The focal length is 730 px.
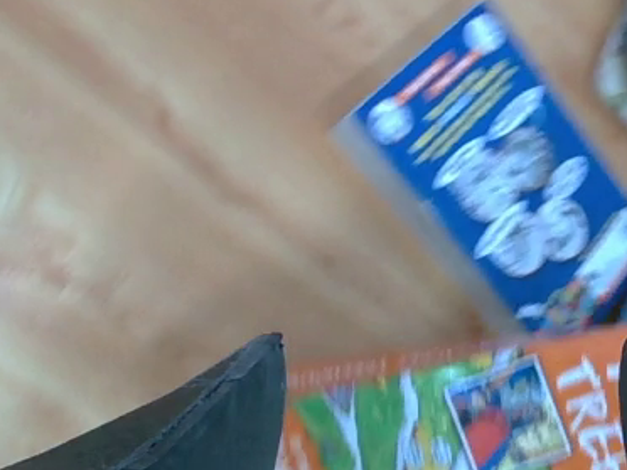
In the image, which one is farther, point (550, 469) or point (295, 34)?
point (295, 34)

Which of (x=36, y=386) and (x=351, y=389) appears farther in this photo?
(x=36, y=386)

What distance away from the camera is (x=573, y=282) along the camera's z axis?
0.431 m

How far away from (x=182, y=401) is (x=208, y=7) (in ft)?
1.076

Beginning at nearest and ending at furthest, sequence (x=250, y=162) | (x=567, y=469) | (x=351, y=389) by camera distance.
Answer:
(x=567, y=469)
(x=351, y=389)
(x=250, y=162)

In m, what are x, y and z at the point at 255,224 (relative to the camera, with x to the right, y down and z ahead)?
(-0.028, -0.005, 0.395)

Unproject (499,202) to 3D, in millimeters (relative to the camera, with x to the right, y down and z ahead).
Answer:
(110, -19, 420)

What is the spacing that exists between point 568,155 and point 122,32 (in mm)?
264

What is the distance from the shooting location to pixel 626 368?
0.430 ft

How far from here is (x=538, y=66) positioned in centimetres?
47.5

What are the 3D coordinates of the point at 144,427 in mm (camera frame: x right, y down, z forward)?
(-21, 25, 99)

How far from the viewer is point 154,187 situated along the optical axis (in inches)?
14.97

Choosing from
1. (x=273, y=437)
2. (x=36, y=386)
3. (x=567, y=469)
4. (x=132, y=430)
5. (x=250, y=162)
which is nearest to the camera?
(x=132, y=430)

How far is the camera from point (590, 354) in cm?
26.4

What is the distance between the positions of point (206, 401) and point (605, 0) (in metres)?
0.497

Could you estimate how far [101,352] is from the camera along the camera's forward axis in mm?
362

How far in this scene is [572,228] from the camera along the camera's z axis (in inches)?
17.21

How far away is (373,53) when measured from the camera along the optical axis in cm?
43.2

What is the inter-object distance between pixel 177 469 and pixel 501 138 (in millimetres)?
368

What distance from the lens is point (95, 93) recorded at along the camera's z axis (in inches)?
14.84

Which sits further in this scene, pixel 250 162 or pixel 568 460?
pixel 250 162

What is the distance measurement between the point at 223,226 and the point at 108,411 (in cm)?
10.4

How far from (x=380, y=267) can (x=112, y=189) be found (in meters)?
0.144
